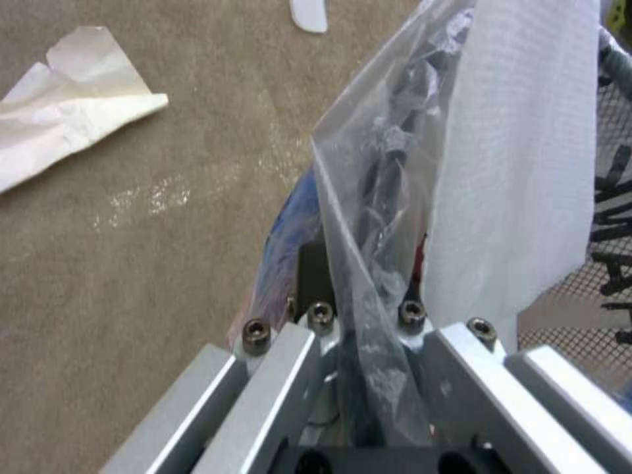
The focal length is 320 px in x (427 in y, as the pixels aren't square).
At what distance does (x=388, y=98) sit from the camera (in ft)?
0.381

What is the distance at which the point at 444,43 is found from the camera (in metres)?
0.114

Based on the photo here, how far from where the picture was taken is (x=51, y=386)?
362 mm

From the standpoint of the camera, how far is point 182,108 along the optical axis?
537 millimetres

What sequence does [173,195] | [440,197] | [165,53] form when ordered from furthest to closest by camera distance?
[165,53], [173,195], [440,197]

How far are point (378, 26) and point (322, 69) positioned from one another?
218mm

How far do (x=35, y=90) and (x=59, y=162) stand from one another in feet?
0.235

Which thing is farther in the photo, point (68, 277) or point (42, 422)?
point (68, 277)

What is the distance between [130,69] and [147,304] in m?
0.262

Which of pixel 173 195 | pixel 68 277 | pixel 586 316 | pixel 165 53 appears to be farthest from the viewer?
pixel 165 53

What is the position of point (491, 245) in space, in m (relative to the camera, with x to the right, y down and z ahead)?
(0.069, 0.003, 0.126)

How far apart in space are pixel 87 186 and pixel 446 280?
49.5cm

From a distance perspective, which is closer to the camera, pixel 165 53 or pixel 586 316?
pixel 586 316

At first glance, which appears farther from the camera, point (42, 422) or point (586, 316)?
point (42, 422)

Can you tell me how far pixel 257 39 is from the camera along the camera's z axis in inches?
25.41

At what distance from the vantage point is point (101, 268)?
417 millimetres

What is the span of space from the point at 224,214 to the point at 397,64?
41.9cm

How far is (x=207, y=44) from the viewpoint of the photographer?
60.0 cm

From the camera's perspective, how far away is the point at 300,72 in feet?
2.148

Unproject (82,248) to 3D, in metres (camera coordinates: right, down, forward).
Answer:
(-0.304, 0.013, 0.418)

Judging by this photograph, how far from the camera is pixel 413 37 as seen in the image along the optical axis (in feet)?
0.376

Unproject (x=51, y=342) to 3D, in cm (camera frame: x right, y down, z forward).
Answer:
(-31.1, 9.4, 37.5)

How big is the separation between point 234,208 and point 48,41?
1.142 feet
